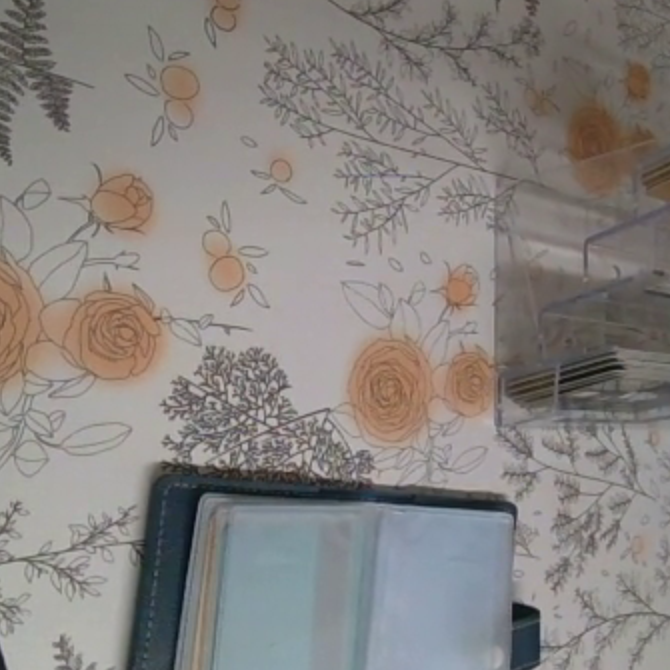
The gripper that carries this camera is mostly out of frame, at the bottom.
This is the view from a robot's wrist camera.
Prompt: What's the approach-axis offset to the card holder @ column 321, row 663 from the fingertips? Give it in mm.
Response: Still 119mm.

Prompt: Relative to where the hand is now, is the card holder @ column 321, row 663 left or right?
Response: Left!

